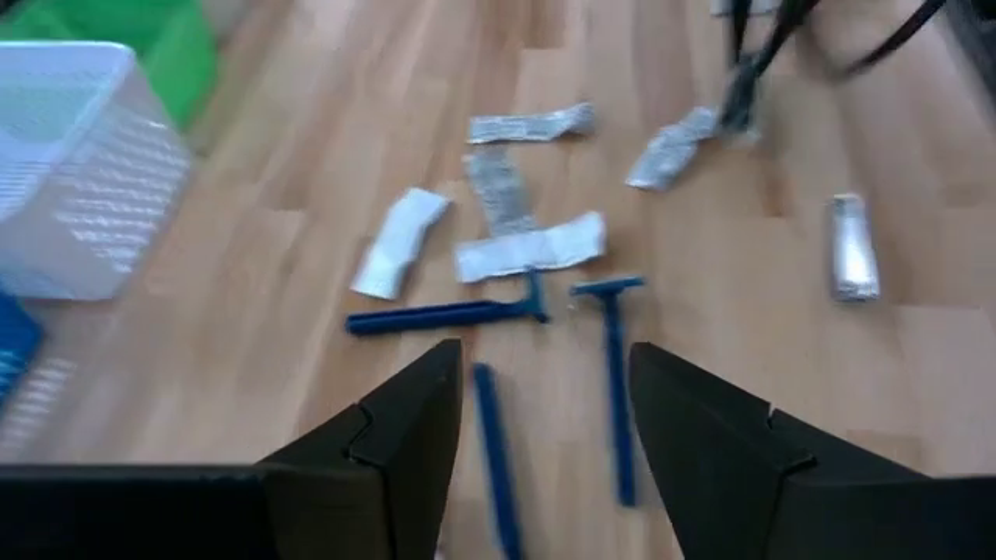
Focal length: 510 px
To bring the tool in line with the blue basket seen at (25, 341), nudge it left.
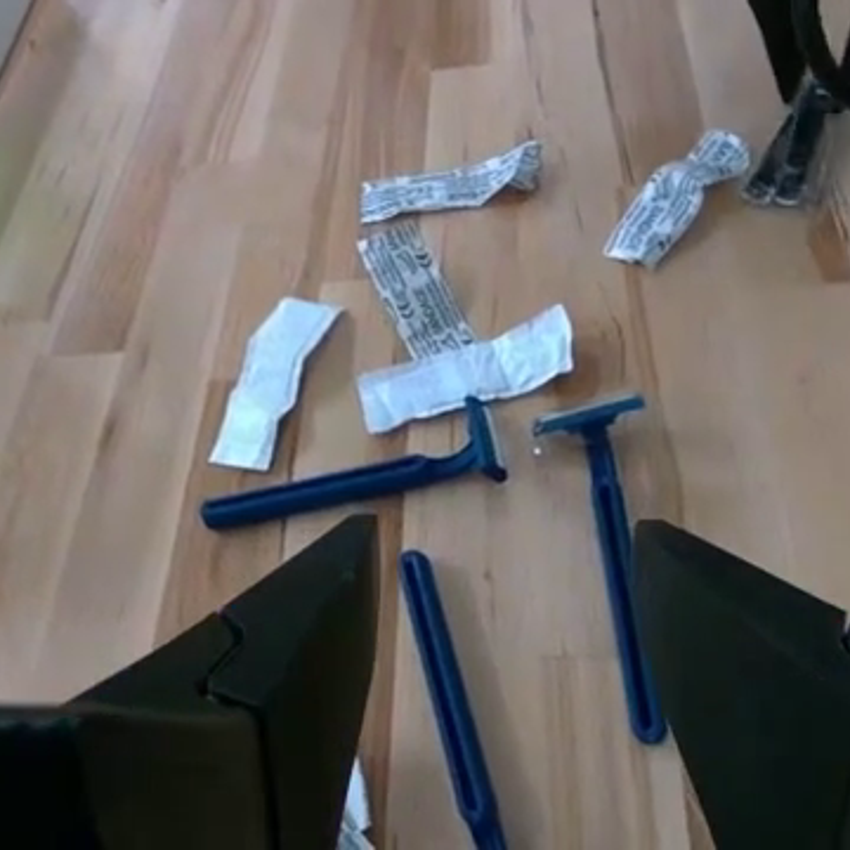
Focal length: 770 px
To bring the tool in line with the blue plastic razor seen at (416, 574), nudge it left.
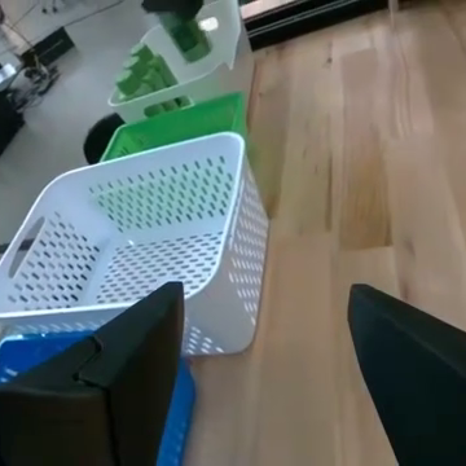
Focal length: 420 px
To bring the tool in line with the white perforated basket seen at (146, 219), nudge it left.
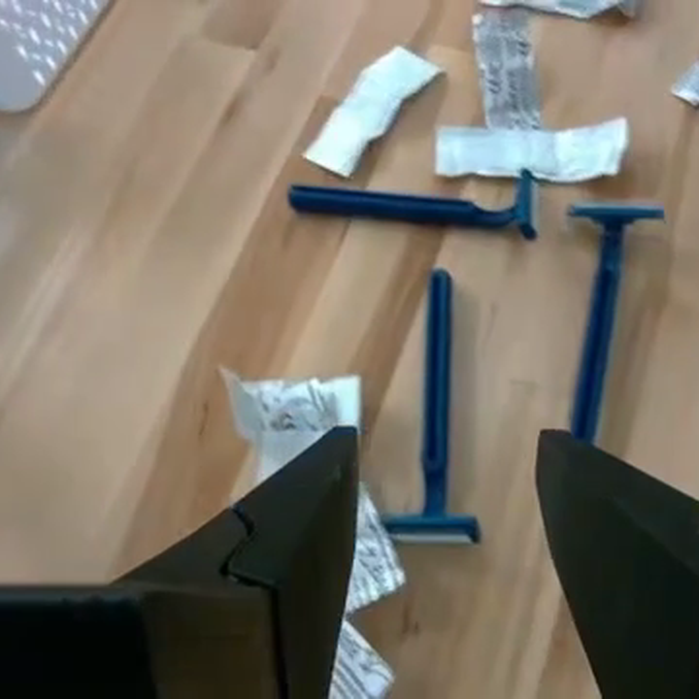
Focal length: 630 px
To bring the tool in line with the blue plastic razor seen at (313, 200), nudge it left.
